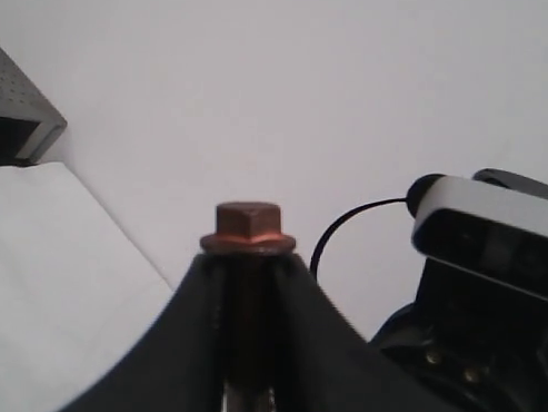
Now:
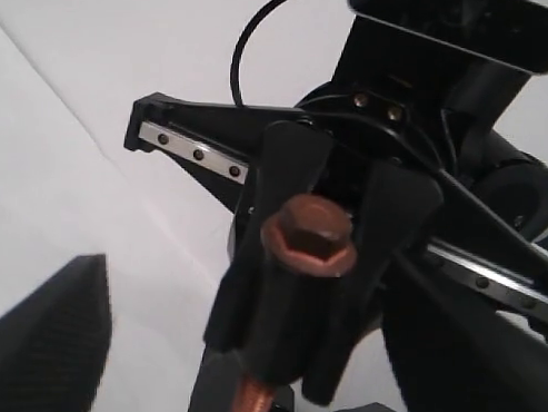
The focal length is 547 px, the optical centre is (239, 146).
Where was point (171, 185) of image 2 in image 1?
hidden
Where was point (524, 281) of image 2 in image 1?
moved
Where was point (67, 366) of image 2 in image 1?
on the gripper
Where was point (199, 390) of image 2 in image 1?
out of view
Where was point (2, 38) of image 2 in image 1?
[98, 210]
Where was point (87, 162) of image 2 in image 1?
hidden
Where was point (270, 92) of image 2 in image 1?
[351, 242]
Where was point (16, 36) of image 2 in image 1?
[110, 207]
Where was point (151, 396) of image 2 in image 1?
out of view
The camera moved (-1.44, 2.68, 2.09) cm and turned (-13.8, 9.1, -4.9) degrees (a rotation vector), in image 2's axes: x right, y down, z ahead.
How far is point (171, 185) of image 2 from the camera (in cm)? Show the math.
Same point in image 1: hidden, so can't triangulate
Depth by eye ~ 78.4 cm
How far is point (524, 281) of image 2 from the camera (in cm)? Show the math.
Same point in image 1: it moved, so can't triangulate
Depth by eye ~ 16.4 cm
